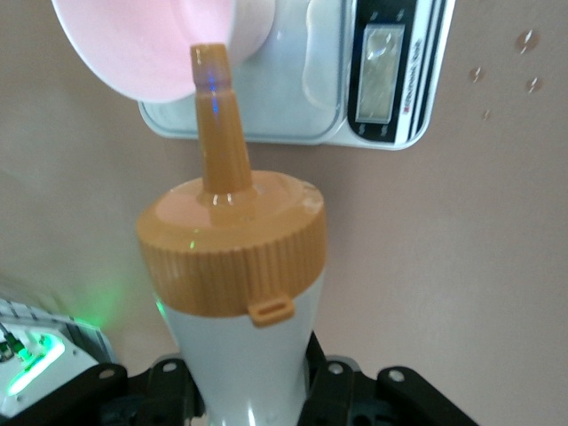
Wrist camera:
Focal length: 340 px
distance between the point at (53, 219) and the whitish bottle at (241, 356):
39.4 cm
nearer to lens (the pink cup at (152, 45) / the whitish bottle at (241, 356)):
The whitish bottle
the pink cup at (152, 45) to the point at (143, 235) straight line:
11.0 cm
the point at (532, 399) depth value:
33.0 cm
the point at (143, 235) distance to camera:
9.6 cm
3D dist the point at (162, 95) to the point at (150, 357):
44.9 cm
